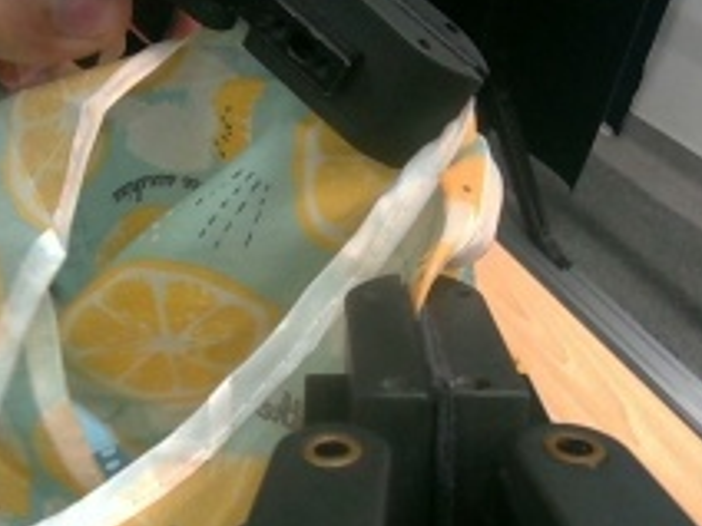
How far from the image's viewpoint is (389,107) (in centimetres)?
12.8

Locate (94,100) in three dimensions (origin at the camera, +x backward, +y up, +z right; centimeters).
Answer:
(-15.3, 3.4, -5.4)

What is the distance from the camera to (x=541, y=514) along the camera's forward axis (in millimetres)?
63

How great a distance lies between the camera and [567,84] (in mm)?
1453

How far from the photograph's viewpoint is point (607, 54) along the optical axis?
134.5cm

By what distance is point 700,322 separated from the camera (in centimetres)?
148.8

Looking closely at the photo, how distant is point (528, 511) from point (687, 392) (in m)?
1.433

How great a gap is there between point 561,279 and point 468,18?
1.915ft

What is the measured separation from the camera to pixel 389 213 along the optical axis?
0.118m

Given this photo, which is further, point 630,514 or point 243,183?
point 243,183

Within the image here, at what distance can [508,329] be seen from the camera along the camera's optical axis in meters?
0.605

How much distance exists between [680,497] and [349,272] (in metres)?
0.475

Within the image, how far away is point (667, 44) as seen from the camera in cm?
179.4

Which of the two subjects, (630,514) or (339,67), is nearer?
(630,514)

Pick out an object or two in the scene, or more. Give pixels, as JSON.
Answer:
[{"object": "bag", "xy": [140, 309]}]

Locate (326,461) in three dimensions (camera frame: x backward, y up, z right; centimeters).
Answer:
(-6.8, -1.9, -0.2)

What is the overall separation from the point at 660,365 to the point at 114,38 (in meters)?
1.426

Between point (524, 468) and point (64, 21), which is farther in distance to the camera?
point (64, 21)
